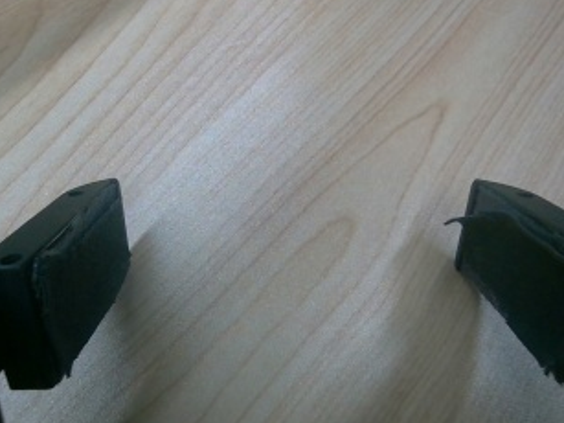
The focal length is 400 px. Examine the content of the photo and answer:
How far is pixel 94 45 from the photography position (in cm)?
12.5

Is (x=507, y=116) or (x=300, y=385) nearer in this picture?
(x=300, y=385)

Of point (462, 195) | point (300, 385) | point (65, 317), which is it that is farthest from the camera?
point (462, 195)

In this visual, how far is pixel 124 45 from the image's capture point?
0.126 metres

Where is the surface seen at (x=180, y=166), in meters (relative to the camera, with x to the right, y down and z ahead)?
(-0.028, -0.012, 0.109)

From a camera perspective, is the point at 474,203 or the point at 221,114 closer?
the point at 474,203

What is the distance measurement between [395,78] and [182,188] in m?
0.074

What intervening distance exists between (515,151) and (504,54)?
38 mm

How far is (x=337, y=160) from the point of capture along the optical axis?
0.369ft

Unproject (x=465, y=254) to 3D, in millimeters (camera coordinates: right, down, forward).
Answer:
(44, 10, 99)

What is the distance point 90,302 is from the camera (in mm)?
72

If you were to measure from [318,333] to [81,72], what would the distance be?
0.105 meters

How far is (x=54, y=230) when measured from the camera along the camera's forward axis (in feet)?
0.213

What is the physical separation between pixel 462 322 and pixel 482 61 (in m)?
0.084

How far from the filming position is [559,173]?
114 millimetres

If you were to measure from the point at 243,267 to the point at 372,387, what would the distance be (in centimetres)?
4.0

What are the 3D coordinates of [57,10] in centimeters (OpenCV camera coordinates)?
(-7.7, -6.9, 13.1)

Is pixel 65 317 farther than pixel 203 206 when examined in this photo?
No

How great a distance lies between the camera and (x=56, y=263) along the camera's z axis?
2.38 inches

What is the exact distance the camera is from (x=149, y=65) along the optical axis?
0.403 ft

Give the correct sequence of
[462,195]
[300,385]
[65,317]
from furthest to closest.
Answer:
[462,195] > [300,385] > [65,317]

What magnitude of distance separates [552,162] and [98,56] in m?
0.140

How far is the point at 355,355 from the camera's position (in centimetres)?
9.2
